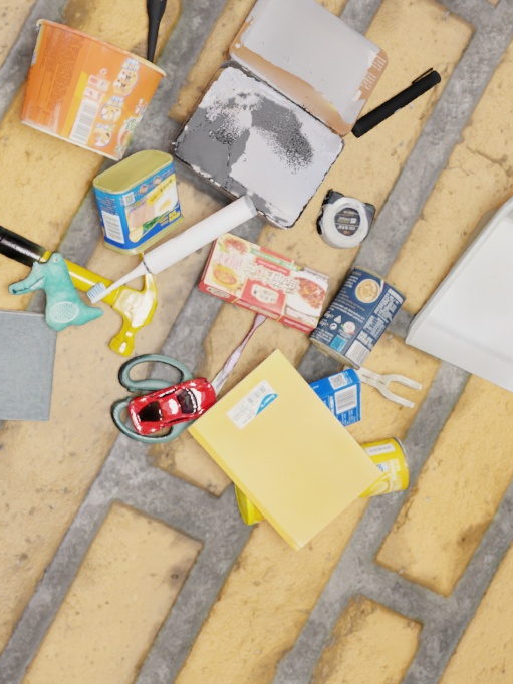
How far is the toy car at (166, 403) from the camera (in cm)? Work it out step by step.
Edges: (129, 420), (215, 391)
Real size parallel to the image plane ≈ 10.8 cm
Size in the image = √((215 − 129)² + (420 − 391)²) = 91 px
Focal length ≈ 920 px
Distance = focal length × real size / size in the image = 920 × 10.8 / 91 = 109.2 cm
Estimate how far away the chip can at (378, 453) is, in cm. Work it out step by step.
Edges: (237, 500), (407, 461)
Real size parallel to the image plane ≈ 21.9 cm
Size in the image = √((407 − 237)² + (500 − 461)²) = 174 px
Distance = focal length × real size / size in the image = 920 × 21.9 / 174 = 115.8 cm
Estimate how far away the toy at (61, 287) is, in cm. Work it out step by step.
Edges: (34, 262), (81, 325)
Real size parallel to the image plane ≈ 9.0 cm
Size in the image = √((81 − 34)² + (325 − 262)²) = 79 px
Distance = focal length × real size / size in the image = 920 × 9.0 / 79 = 104.8 cm
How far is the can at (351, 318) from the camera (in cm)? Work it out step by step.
Edges: (380, 277), (331, 356)
Real size parallel to the image plane ≈ 11.6 cm
Size in the image = √((380 − 331)² + (356 − 277)²) = 93 px
Distance = focal length × real size / size in the image = 920 × 11.6 / 93 = 114.8 cm
